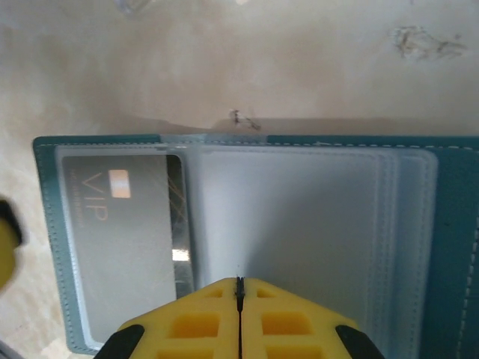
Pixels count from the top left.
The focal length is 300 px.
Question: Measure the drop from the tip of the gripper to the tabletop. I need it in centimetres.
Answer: 1.7

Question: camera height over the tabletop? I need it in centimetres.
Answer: 8.9

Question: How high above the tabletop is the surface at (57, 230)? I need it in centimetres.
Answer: 2.4

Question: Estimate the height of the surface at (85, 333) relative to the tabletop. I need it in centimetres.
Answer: 2.3

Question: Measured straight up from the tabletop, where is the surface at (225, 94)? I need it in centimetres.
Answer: 0.0

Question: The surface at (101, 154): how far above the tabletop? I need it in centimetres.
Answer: 1.7

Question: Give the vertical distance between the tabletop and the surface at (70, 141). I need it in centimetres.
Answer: 1.9

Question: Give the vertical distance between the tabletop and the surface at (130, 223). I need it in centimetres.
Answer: 1.5

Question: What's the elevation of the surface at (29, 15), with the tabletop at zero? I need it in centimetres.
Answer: 0.0

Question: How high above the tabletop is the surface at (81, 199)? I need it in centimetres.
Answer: 2.0

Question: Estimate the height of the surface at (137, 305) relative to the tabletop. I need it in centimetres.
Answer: 1.6

